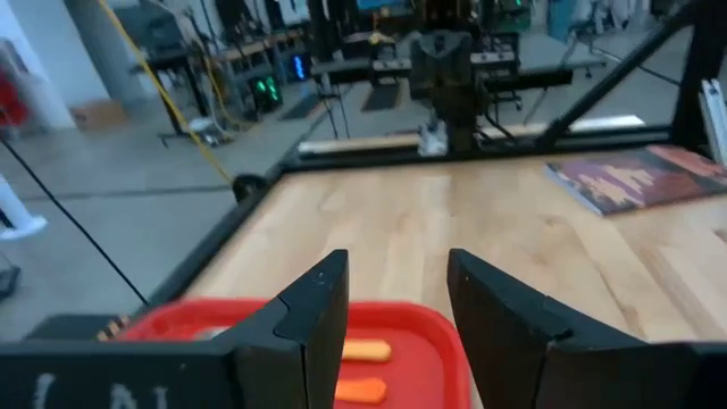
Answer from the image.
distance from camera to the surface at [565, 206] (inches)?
The surface at [565, 206] sits about 20.8 in away.
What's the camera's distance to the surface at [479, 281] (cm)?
The camera is 8.3 cm from the surface at [479, 281].
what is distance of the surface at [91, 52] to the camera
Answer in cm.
Looks like 563.4 cm.
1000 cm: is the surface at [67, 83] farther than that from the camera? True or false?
false
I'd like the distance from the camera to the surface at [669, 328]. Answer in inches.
It's roughly 12.9 in from the lens.
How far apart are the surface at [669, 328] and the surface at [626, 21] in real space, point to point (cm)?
Close to 532.3 cm.
